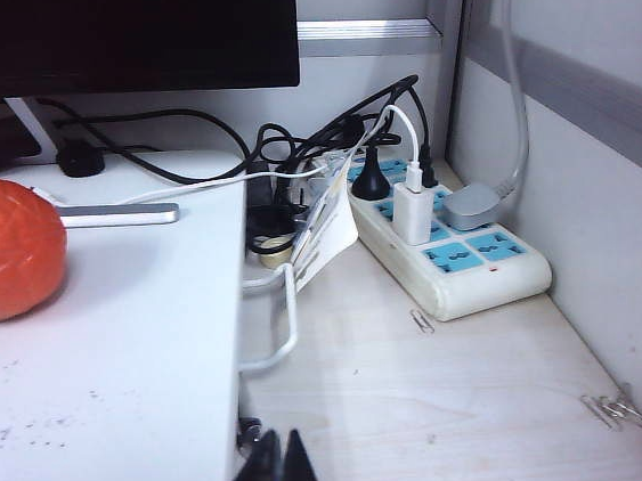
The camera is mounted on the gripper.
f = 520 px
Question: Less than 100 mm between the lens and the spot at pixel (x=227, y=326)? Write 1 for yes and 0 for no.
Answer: 0

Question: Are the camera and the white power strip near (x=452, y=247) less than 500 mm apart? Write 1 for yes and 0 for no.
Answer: 1

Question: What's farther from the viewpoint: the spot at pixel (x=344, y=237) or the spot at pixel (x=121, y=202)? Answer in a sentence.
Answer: Between the spot at pixel (x=121, y=202) and the spot at pixel (x=344, y=237), the one that lies farther from the camera is the spot at pixel (x=121, y=202).

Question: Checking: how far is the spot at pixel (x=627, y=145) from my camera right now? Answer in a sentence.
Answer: The camera is separated from the spot at pixel (x=627, y=145) by 307 mm.

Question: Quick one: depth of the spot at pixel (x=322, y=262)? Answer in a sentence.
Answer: Relative to the camera, the spot at pixel (x=322, y=262) sits at a depth of 344 mm.

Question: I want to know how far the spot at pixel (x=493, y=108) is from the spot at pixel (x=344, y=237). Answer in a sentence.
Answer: A string stretched from the spot at pixel (x=493, y=108) to the spot at pixel (x=344, y=237) would measure 252 mm.

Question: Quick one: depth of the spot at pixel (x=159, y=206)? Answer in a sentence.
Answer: The estimated depth of the spot at pixel (x=159, y=206) from the camera is 403 mm.

